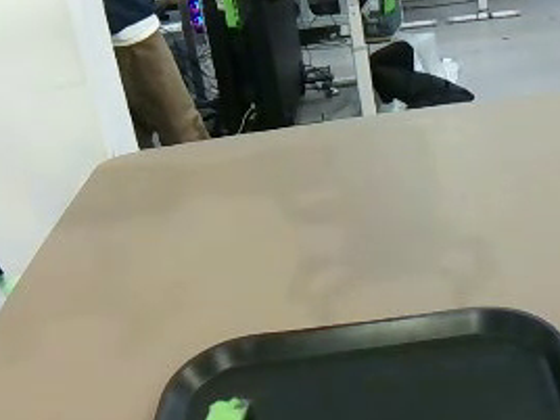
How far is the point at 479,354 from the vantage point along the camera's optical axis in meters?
0.456

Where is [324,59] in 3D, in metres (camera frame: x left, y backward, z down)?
(-0.266, -4.630, -0.926)

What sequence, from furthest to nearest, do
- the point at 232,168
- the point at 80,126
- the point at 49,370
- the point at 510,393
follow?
1. the point at 80,126
2. the point at 232,168
3. the point at 49,370
4. the point at 510,393

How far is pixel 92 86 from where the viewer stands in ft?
6.186

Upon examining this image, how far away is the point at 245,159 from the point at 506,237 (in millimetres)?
359

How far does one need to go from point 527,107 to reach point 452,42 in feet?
13.316

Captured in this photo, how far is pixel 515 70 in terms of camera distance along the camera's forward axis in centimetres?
402.3

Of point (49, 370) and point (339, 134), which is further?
point (339, 134)

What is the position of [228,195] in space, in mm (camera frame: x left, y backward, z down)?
(54, -788, -15)

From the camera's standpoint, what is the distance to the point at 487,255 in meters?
0.578

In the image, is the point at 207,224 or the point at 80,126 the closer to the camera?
the point at 207,224

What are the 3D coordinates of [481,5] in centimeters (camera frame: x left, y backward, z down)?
(-142.6, -518.3, -146.9)

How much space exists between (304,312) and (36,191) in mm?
1585

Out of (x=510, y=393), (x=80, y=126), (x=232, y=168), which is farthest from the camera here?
(x=80, y=126)

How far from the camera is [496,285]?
0.535m

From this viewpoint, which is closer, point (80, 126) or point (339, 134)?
point (339, 134)

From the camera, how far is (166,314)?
0.605 m

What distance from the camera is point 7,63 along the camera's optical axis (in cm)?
182.8

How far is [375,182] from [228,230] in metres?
0.152

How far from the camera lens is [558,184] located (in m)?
0.658

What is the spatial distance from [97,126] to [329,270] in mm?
1415

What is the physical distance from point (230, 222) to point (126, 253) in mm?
104

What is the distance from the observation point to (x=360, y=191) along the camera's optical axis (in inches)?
28.75
